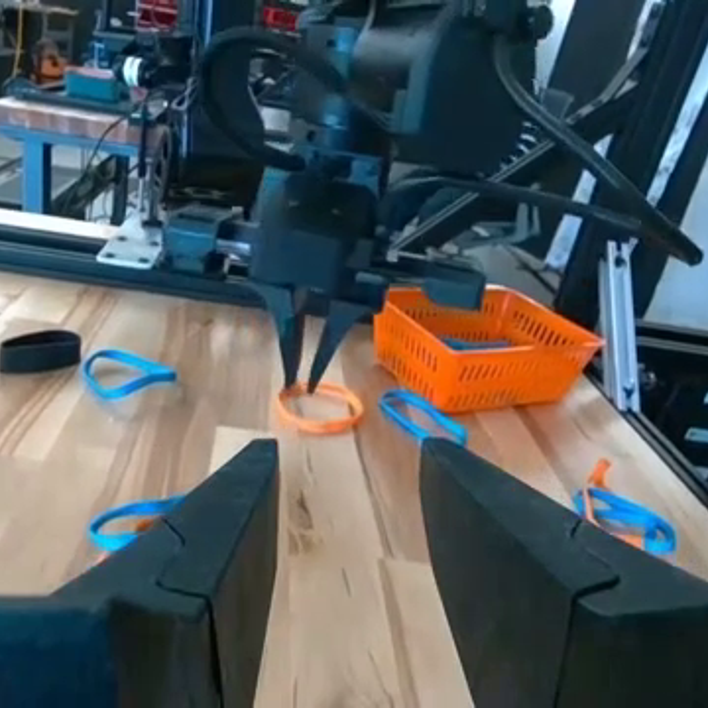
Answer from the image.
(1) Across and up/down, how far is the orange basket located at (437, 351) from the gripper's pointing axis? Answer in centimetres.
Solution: right by 8.3 cm and down by 8.8 cm
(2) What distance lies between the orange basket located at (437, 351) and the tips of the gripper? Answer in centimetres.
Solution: roughly 33.7 cm
